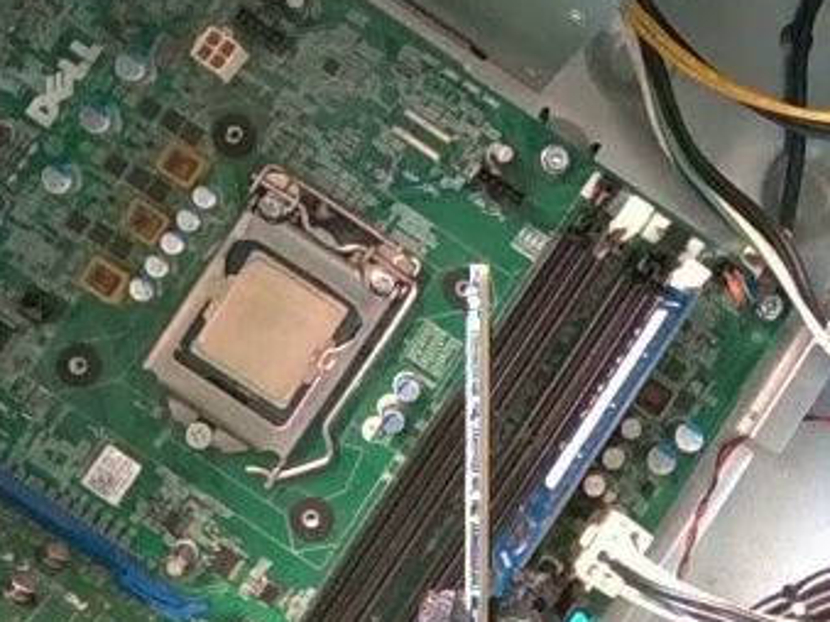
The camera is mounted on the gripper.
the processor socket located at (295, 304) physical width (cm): 5.0
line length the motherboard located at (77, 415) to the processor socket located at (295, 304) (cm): 6.6
